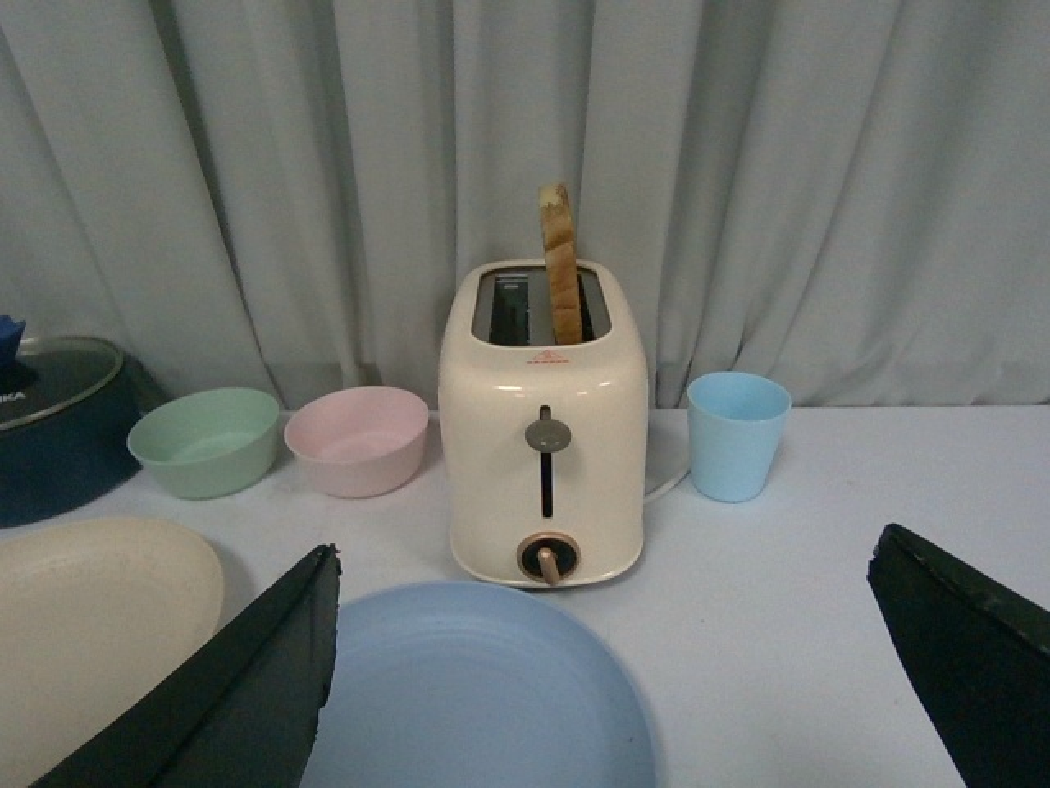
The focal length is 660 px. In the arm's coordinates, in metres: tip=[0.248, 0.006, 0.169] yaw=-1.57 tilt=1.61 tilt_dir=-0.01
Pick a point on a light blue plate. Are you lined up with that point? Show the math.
Light blue plate: pixel (468, 685)
Spot straight below the gripper: below the picture
Error right in the picture ≈ -0.048 m
Error up in the picture ≈ 0.178 m
Picture right, in the arm's axes = (cos(yaw), sin(yaw)) = (cos(-1.57), sin(-1.57)) = (0.001, -1.000)
Picture up, in the arm's axes = (-sin(yaw), cos(yaw)) = (1.000, 0.001)
Move = error right × picture right + error up × picture up = -0.048 × (0.001, -1.000) + 0.178 × (1.000, 0.001) = (0.178, 0.048) m
New position = tip + move = (0.248, 0.006) + (0.178, 0.048) = (0.426, 0.054) m
Length of the move = √(0.178² + 0.048²) = 0.184 m
Lined up (within 0.02 m)? 0.184 ≥ 0.02, so no
